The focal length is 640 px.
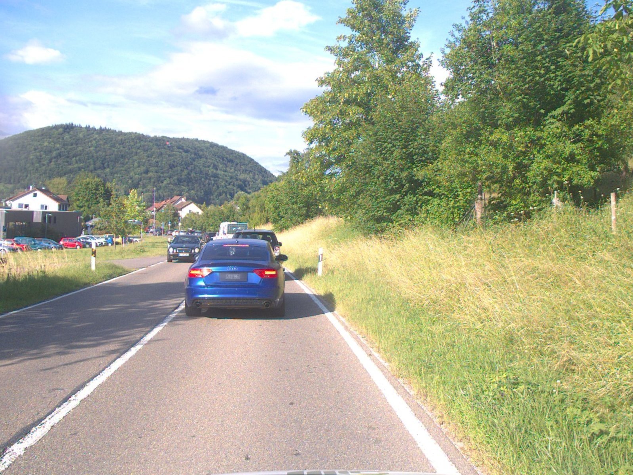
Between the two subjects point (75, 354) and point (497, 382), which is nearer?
point (497, 382)

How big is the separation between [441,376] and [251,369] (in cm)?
219

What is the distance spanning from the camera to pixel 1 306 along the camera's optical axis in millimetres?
11849

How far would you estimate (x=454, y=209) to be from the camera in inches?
1064

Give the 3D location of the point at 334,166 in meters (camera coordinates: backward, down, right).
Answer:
(-35.28, -3.72, 1.00)

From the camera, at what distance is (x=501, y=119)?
17049mm

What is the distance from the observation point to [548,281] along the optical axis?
10324mm

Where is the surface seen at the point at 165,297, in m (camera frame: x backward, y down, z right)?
(-15.05, 1.34, -3.56)

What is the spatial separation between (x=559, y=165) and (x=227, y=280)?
9481 mm

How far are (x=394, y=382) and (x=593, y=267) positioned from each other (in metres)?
4.45

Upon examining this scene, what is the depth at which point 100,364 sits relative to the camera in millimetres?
7339

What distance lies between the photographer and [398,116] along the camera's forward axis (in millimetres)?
29664

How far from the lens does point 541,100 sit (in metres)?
17.5

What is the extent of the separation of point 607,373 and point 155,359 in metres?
5.00

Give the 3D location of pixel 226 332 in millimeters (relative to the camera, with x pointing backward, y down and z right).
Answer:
(-10005, 1422, -1416)

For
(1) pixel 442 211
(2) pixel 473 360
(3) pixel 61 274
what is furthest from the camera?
(1) pixel 442 211

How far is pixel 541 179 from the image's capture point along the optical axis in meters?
15.9

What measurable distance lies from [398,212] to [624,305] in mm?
21536

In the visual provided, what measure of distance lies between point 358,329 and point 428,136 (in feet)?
63.2

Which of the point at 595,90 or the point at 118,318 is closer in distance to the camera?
the point at 118,318

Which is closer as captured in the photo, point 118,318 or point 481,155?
point 118,318

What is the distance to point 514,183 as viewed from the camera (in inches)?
692

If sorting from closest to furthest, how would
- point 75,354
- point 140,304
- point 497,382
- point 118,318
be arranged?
1. point 497,382
2. point 75,354
3. point 118,318
4. point 140,304
